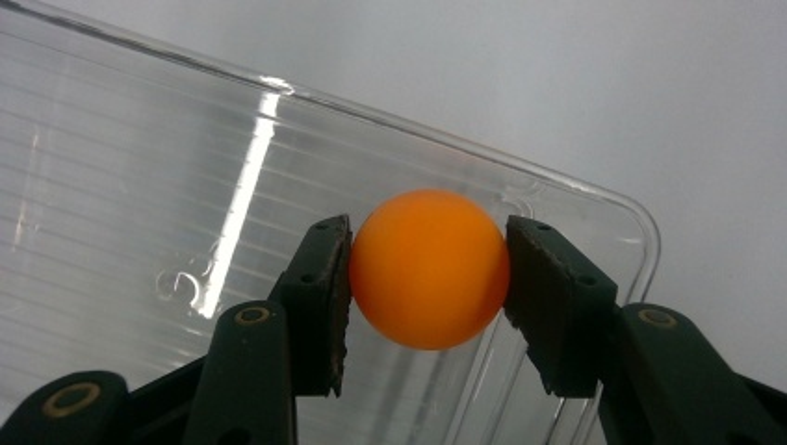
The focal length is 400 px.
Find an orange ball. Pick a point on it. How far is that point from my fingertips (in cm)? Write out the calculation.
Where the fingertips would meet: pixel (427, 249), depth ≈ 11.4 cm
Orange ball: pixel (429, 253), depth ≈ 7.5 cm
Ahead = object depth - fingertip depth = 7.5 - 11.4 = -3.9 cm
Right of the fingertips ≈ -0.3 cm
Down from the fingertips ≈ -0.2 cm
Straight-line distance = √(ahead² + right² + down²) = √((-3.9)² + (-0.3)² + (-0.2)²) = 3.9 cm
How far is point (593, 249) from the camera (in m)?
0.16
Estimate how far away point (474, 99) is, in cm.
15.6
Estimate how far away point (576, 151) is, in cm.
15.7
